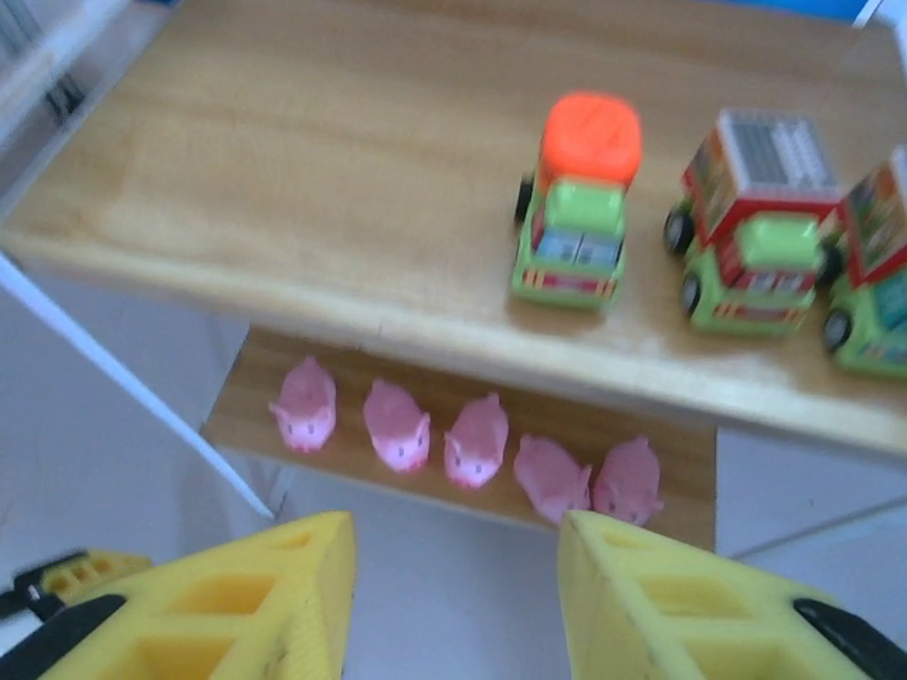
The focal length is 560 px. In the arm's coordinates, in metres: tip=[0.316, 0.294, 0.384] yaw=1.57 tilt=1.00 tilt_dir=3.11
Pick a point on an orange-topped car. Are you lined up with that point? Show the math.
Orange-topped car: at (569, 216)
Where the gripper would land if lowered straight down: (431, 638)
Error right in the picture: about 0.028 m
Error up in the picture: about 0.078 m
Picture right, in the arm's axes = (cos(yaw), sin(yaw)) = (cos(1.57), sin(1.57)) = (0.001, 1.000)
Picture up, in the arm's axes = (-sin(yaw), cos(yaw)) = (-1.000, 0.001)
Move = error right * picture right + error up * picture up = 0.028 * (0.001, 1.000) + 0.078 * (-1.000, 0.001) = (-0.078, 0.028) m
Goal = tip + move = (0.316, 0.294) + (-0.078, 0.028) = (0.238, 0.322) m
Length of the move = sqrt((-0.078)^2 + 0.028^2) = 0.083 m
Lined up (within 0.02 m)? 0.083 >= 0.02, so no
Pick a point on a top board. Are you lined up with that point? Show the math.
Top board: at (303, 169)
Where the gripper would land if lowered straight down: (431, 638)
Error right in the picture: about -0.048 m
Error up in the picture: about 0.121 m
Picture right, in the arm's axes = (cos(yaw), sin(yaw)) = (cos(1.57), sin(1.57)) = (0.001, 1.000)
Picture up, in the arm's axes = (-sin(yaw), cos(yaw)) = (-1.000, 0.001)
Move = error right * picture right + error up * picture up = -0.048 * (0.001, 1.000) + 0.121 * (-1.000, 0.001) = (-0.121, -0.048) m
Goal = tip + move = (0.316, 0.294) + (-0.121, -0.048) = (0.195, 0.246) m
Length of the move = sqrt((-0.121)^2 + (-0.048)^2) = 0.130 m
Lined up (within 0.02 m)? 0.130 >= 0.02, so no
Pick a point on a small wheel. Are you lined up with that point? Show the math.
Small wheel: at (678, 225)
Where the gripper would land if lowered straight down: (431, 638)
Error right in the picture: about 0.067 m
Error up in the picture: about 0.095 m
Picture right, in the arm's axes = (cos(yaw), sin(yaw)) = (cos(1.57), sin(1.57)) = (0.001, 1.000)
Picture up, in the arm's axes = (-sin(yaw), cos(yaw)) = (-1.000, 0.001)
Move = error right * picture right + error up * picture up = 0.067 * (0.001, 1.000) + 0.095 * (-1.000, 0.001) = (-0.095, 0.067) m
Goal = tip + move = (0.316, 0.294) + (-0.095, 0.067) = (0.221, 0.361) m
Length of the move = sqrt((-0.095)^2 + 0.067^2) = 0.116 m
Lined up (within 0.02 m)? 0.116 >= 0.02, so no
